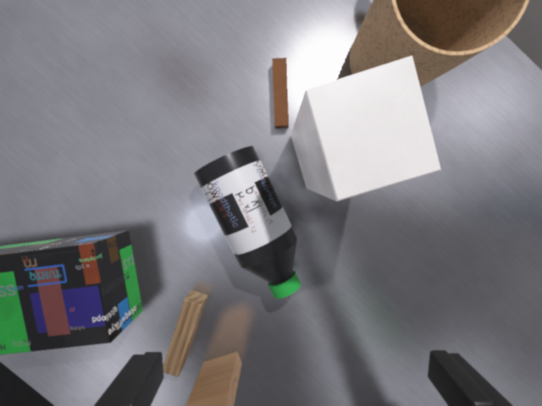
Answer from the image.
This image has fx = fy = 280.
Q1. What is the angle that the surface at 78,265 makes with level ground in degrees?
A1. 0 deg

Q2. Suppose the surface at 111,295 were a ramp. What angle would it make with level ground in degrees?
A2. 90 deg

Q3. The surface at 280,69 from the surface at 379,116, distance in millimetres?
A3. 168 millimetres

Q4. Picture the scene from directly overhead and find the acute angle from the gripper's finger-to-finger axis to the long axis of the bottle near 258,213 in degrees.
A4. 65 deg

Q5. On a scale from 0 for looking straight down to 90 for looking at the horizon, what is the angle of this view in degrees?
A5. 6 deg

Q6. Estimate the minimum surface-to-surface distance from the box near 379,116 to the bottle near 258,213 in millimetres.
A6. 31 millimetres

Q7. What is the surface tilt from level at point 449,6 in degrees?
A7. 88 deg

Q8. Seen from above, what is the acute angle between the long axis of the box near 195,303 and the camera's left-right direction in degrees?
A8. 71 deg

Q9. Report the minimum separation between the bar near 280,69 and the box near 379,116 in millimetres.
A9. 8 millimetres

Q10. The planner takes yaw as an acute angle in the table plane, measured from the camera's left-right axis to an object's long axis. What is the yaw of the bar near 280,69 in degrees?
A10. 88 deg

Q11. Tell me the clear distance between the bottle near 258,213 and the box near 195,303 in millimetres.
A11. 61 millimetres

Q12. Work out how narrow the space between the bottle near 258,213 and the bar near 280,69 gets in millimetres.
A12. 31 millimetres

